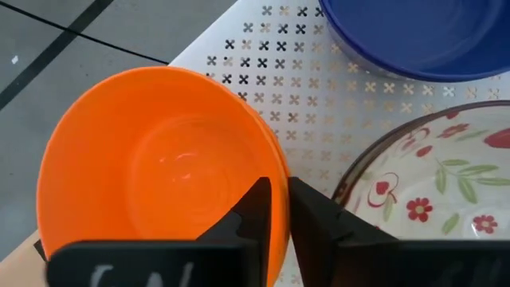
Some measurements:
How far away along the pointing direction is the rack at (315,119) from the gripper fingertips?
58 millimetres.
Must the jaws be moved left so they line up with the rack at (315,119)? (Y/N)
N.
